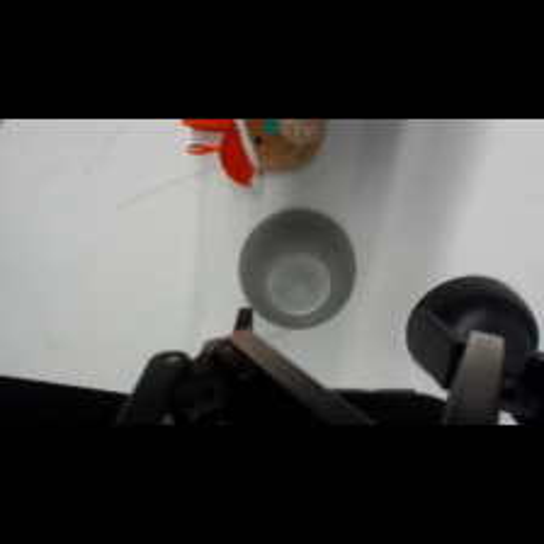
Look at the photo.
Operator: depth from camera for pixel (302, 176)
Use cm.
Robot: 41.1 centimetres
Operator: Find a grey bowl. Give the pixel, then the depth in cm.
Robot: (297, 268), 39.5 centimetres
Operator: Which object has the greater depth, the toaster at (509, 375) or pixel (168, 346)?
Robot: not in frame
